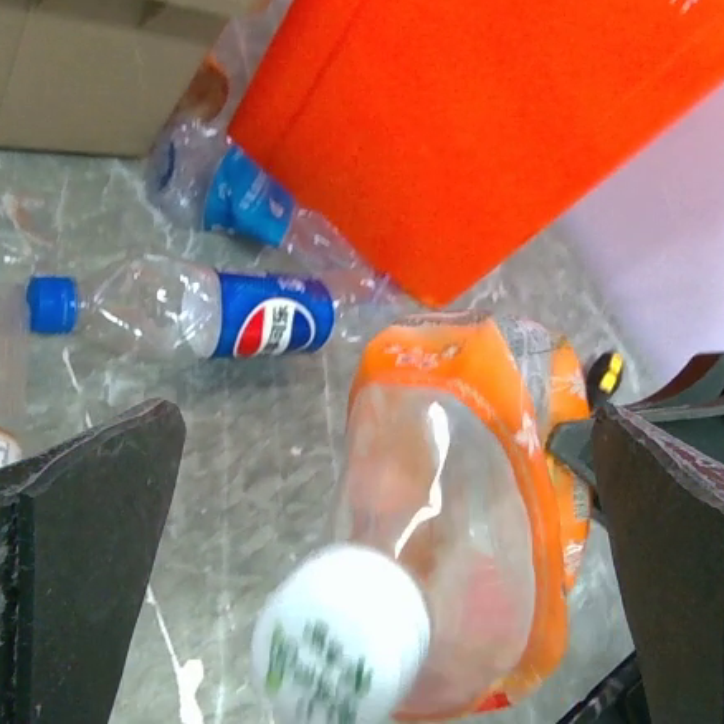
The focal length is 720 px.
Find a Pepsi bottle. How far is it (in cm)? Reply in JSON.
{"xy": [164, 309], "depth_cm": 39.5}
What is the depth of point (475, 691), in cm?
15.8
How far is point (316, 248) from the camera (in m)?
0.51
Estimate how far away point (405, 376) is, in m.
0.17
